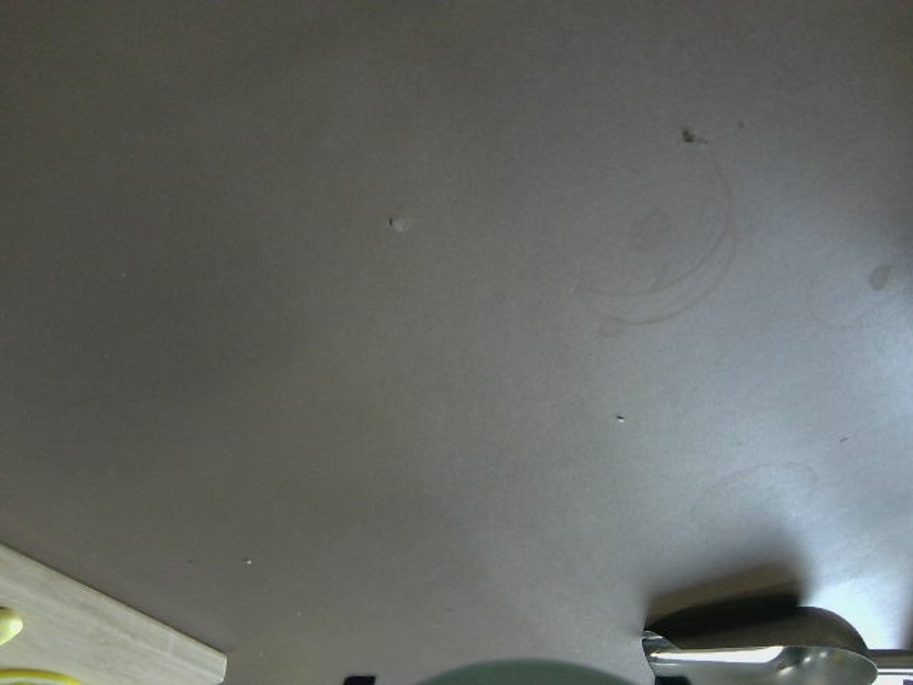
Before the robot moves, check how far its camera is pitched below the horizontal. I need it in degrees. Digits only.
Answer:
46
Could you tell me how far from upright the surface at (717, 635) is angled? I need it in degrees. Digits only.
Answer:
42
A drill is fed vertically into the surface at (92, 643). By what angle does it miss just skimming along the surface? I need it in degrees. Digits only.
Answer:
89
